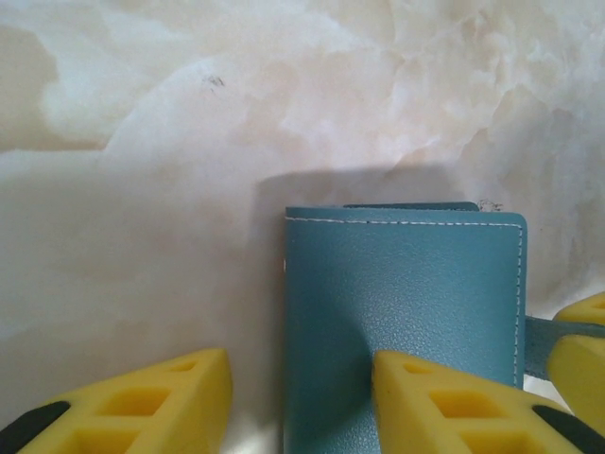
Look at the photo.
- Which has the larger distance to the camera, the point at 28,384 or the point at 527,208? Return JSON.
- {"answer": "point at 527,208"}
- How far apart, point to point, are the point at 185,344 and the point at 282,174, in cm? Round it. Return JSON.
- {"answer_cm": 5}
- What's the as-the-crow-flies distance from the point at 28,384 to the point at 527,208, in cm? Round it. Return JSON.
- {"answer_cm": 18}
